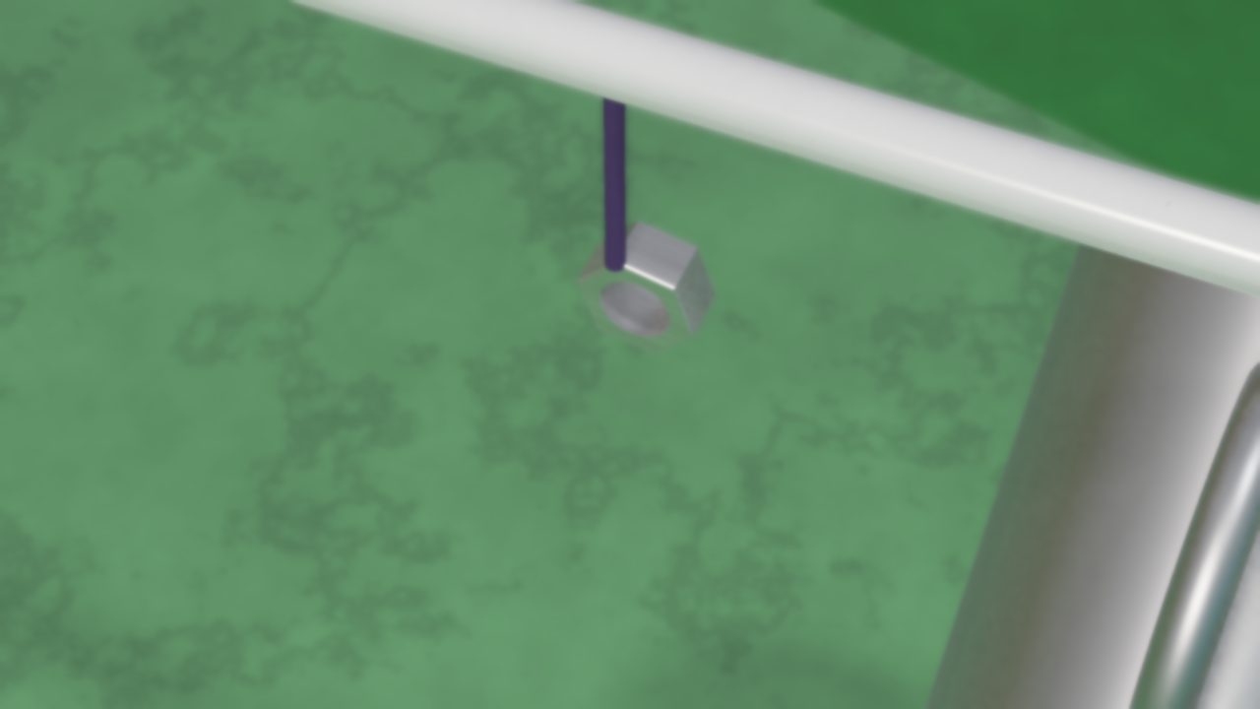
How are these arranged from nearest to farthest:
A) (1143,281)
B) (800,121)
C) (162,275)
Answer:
(800,121) < (1143,281) < (162,275)

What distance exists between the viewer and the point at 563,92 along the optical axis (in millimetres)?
951

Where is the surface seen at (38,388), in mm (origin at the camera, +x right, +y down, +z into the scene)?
(-191, 11, 862)

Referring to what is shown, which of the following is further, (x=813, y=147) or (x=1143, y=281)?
(x=1143, y=281)

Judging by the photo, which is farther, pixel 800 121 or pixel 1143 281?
pixel 1143 281

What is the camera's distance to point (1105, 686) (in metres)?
0.440

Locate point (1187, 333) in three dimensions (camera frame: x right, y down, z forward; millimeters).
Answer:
(91, -3, 434)

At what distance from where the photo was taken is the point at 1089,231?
15.22 inches

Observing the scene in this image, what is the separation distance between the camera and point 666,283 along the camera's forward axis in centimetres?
44.5

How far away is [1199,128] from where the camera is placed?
1829 millimetres

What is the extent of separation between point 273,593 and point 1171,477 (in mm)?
426

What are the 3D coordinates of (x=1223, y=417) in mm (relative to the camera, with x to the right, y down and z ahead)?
(96, 10, 430)

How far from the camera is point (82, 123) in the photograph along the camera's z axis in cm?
94.1

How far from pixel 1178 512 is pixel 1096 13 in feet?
4.972

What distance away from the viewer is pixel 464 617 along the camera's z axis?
0.803 meters

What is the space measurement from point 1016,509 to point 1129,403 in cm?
3.2

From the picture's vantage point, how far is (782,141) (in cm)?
40.0

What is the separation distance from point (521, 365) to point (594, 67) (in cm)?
46.6

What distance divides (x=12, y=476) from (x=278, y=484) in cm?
8.4

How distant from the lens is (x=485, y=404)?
85.7 centimetres

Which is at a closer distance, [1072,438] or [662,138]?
[1072,438]

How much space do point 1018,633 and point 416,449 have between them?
1.361ft

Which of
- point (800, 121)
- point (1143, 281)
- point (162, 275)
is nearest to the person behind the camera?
point (800, 121)
